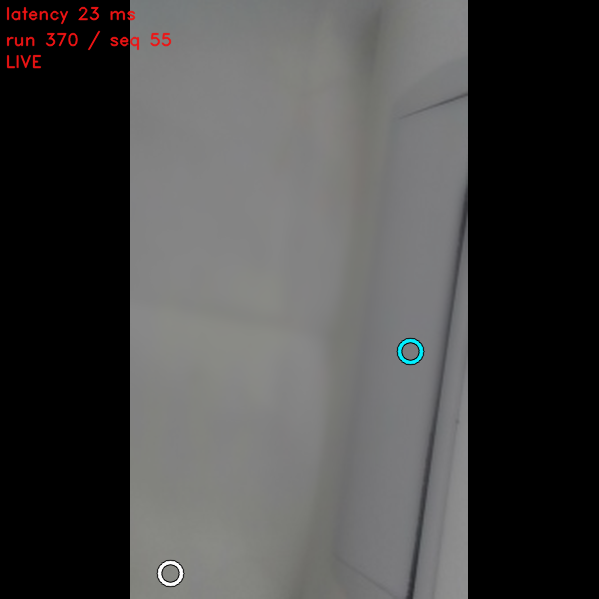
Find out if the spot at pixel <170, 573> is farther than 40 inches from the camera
nope
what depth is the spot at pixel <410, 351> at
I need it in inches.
roughly 19.3 inches
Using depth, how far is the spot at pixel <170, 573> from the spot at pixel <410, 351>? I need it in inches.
roughly 8.8 inches
